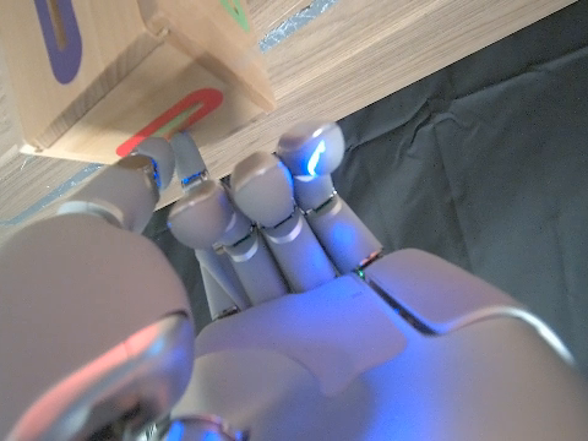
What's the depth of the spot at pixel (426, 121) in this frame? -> 45.8 centimeters
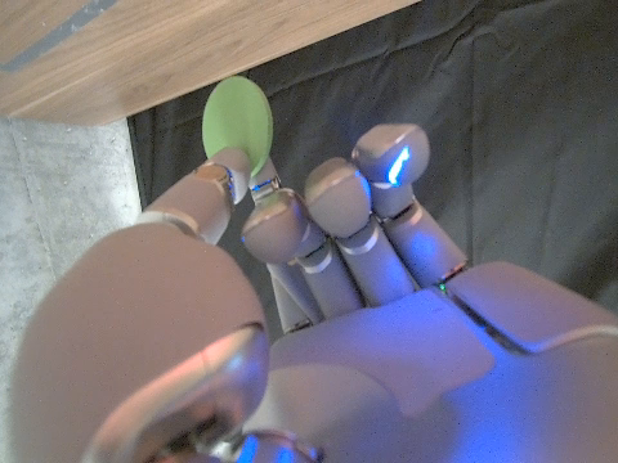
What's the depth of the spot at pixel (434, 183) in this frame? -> 48.0 centimeters
